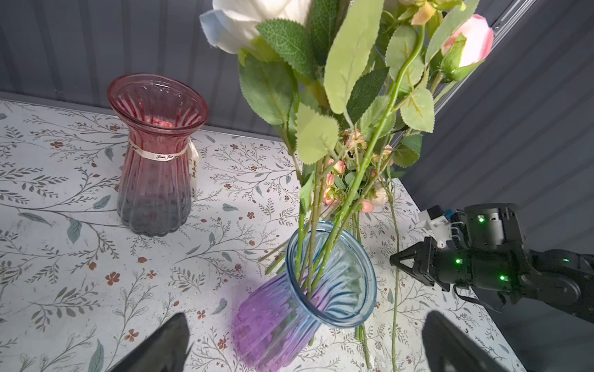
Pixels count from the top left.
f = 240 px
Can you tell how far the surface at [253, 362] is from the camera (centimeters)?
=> approximately 31.4 centimeters
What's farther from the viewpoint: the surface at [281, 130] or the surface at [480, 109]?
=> the surface at [480, 109]
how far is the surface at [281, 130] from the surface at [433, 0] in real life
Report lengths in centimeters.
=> approximately 15.0 centimeters
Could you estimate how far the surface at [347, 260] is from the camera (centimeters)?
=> approximately 26.6 centimeters
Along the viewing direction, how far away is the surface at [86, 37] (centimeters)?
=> approximately 44.7 centimeters
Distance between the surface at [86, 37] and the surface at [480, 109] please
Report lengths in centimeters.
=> approximately 98.2 centimeters
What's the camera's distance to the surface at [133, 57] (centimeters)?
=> approximately 48.9 centimeters
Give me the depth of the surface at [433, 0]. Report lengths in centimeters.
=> approximately 18.1 centimeters
